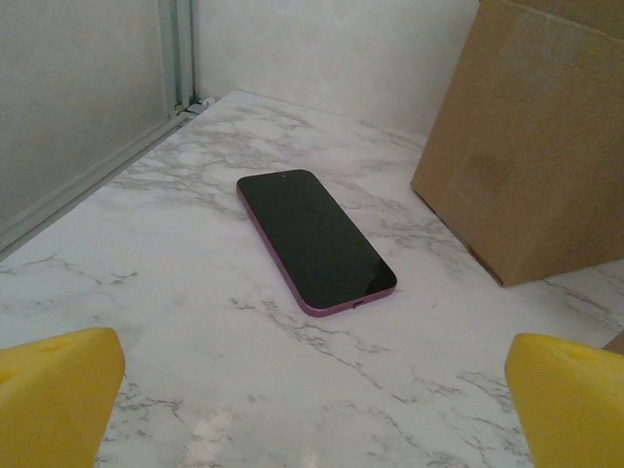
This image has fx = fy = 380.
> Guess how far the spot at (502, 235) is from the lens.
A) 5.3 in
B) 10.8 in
B) 10.8 in
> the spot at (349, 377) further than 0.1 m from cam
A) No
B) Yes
B) Yes
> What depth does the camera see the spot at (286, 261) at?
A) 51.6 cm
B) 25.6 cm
B) 25.6 cm
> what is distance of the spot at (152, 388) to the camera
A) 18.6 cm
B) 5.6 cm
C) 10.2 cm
A) 18.6 cm
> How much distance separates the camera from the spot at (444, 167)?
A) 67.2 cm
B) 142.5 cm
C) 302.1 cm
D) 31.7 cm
D) 31.7 cm
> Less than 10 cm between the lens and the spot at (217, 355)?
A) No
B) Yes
A) No
